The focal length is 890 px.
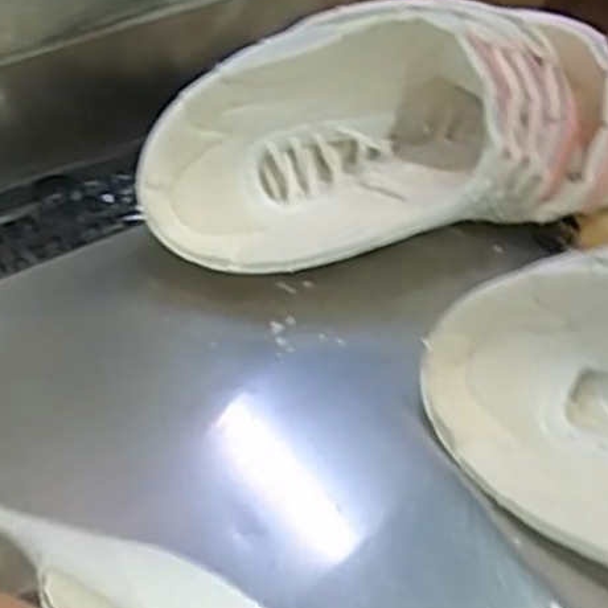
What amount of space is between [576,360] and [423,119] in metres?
0.236

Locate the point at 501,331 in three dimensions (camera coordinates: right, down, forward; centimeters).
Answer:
(11.2, 1.5, 50.4)

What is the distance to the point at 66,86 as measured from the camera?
1.925 ft

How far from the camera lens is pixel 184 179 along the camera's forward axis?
57.7 cm

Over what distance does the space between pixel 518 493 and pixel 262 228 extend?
0.758ft

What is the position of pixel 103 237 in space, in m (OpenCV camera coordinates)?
(-0.132, -0.044, 0.594)

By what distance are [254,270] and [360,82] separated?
0.152 m

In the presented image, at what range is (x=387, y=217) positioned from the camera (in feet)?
1.839

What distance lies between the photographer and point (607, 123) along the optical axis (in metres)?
0.582

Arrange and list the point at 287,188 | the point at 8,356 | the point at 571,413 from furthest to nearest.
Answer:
the point at 287,188, the point at 8,356, the point at 571,413

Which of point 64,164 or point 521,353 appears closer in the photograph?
point 521,353

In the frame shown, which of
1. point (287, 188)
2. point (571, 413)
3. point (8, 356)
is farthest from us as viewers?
point (287, 188)

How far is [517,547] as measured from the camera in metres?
0.463

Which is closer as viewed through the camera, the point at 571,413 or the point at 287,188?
the point at 571,413

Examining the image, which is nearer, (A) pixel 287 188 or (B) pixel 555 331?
(B) pixel 555 331

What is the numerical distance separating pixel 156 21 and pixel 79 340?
214 mm

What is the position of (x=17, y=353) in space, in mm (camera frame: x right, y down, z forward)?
(-174, 30, 546)

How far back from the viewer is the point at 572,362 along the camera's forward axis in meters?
0.493

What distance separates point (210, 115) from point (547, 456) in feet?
0.955

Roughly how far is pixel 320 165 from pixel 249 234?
0.086 meters

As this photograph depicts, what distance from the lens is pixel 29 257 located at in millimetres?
582

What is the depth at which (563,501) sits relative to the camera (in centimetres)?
46.0

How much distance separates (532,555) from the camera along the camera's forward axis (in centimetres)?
45.8
